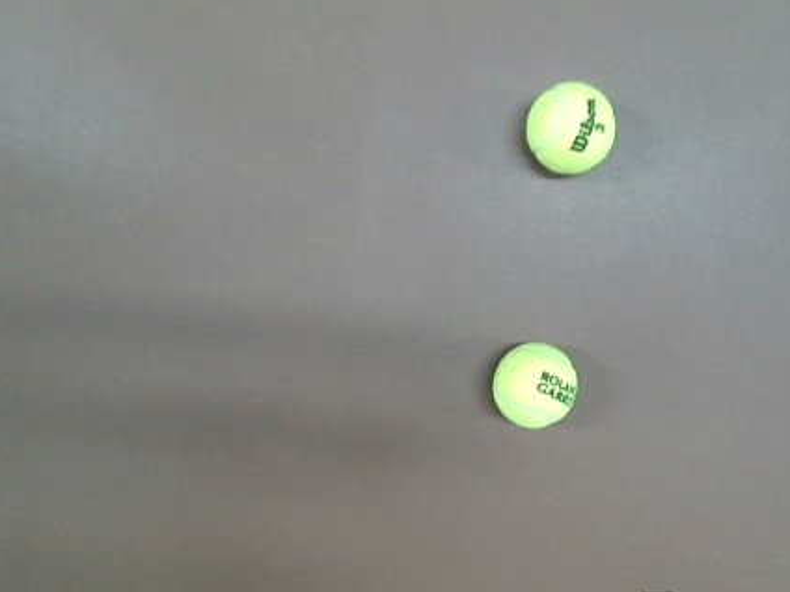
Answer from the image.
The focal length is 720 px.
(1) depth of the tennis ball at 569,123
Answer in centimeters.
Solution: 53.2 centimeters
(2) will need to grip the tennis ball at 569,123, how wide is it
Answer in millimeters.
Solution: 66 millimeters
